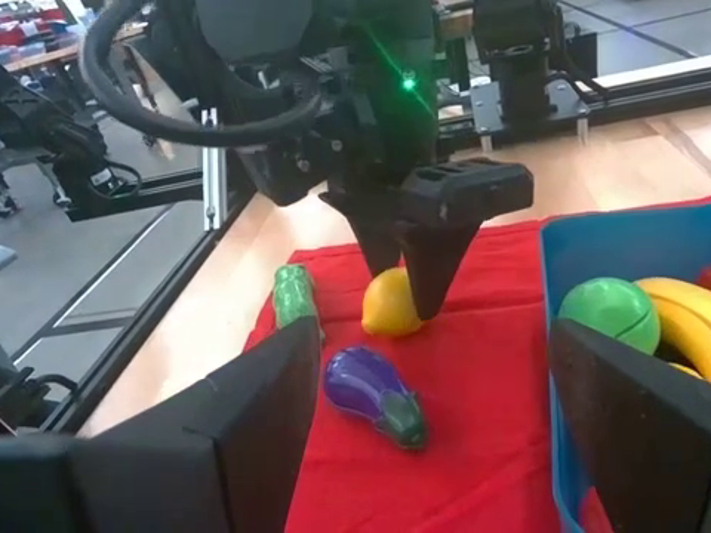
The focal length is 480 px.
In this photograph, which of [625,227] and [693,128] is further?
[693,128]

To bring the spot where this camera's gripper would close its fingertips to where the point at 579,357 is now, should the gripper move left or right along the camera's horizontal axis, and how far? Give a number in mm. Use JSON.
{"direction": "right", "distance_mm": 23}

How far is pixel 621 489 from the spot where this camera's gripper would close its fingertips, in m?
0.045

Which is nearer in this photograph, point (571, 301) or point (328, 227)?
point (571, 301)

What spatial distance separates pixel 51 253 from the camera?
118.51 inches

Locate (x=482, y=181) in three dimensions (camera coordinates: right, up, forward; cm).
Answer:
(5.7, 3.8, 21.0)

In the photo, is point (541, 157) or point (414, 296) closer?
point (414, 296)

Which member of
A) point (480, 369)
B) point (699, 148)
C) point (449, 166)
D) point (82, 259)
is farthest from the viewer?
point (82, 259)

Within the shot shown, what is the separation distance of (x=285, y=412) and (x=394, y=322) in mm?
219

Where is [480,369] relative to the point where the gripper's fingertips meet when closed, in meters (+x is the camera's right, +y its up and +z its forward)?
(0.053, -0.042, 0.166)

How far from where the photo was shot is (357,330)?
335 mm

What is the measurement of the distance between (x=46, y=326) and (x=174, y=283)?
6.961 feet

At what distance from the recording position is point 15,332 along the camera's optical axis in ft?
7.370

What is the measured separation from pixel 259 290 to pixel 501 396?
235 millimetres

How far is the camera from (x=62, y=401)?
350mm

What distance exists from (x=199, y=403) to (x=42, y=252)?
3553 mm

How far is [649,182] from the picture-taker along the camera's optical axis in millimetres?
391

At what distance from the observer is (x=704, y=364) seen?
0.209m

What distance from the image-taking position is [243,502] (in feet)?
0.220

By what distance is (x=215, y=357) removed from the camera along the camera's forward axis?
35.6 centimetres

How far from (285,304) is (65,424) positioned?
0.533 feet

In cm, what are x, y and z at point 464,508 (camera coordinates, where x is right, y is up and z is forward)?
(4.9, -10.7, 20.9)

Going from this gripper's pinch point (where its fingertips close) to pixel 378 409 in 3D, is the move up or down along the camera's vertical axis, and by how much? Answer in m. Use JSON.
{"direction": "down", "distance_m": 0.055}

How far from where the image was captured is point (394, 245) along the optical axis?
33.0cm

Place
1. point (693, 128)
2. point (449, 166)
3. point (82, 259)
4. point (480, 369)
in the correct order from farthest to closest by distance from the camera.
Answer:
point (82, 259)
point (693, 128)
point (480, 369)
point (449, 166)

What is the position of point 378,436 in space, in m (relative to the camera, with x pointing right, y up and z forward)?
(0.013, -0.090, 0.254)

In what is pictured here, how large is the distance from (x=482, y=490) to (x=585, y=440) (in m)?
0.145
